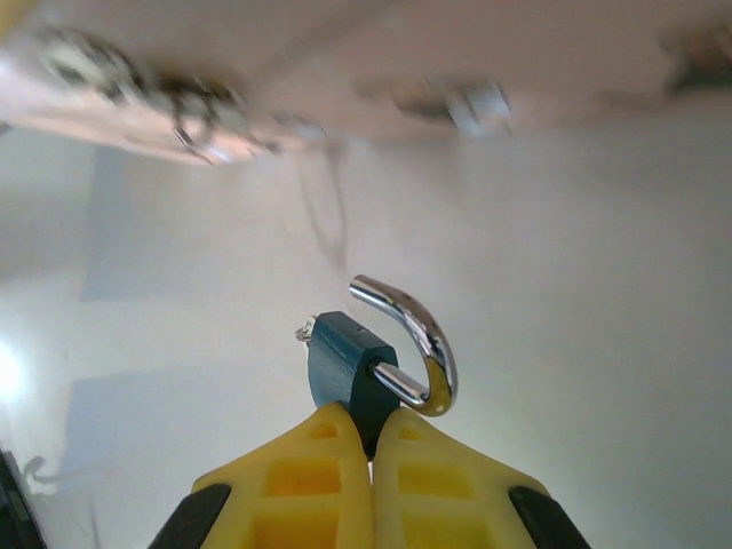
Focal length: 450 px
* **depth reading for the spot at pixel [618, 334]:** 8.8 cm
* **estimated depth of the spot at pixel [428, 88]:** 8.5 cm
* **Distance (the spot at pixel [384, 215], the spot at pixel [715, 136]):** 7.6 cm
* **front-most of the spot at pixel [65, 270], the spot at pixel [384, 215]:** the spot at pixel [384, 215]
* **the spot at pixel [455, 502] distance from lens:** 6.1 cm
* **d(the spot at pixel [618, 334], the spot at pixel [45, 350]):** 40.5 cm
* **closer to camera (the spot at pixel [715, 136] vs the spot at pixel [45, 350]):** the spot at pixel [715, 136]
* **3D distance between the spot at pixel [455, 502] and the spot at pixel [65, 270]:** 34.8 cm
